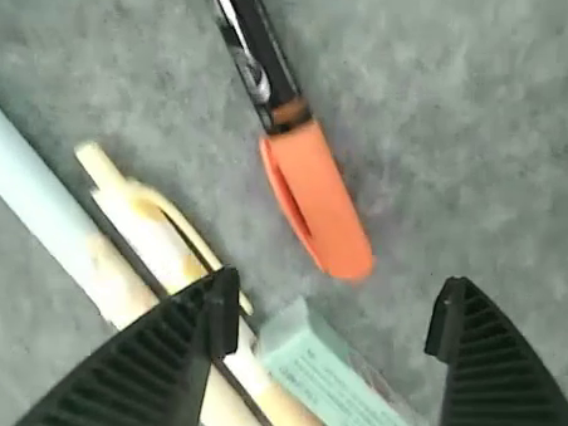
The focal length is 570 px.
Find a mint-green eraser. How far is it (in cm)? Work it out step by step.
Position in the image: (341, 397)
Opposite edges: (323, 422), (373, 371)
Size in pixels = √((373 - 323)² + (422 - 371)²) = 71 px
Physical size ≈ 1.9 cm
Distance = focal length · physical size / size in pixels = 570 · 1.9 / 71 = 15.3 cm
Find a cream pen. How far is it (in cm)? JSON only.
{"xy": [165, 258], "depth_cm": 13.2}
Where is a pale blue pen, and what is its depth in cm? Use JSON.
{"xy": [9, 162], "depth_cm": 12.4}
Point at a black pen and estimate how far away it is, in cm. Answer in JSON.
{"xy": [265, 96], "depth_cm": 12.1}
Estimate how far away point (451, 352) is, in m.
0.10
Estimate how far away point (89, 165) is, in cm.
12.7
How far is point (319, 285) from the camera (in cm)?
14.8
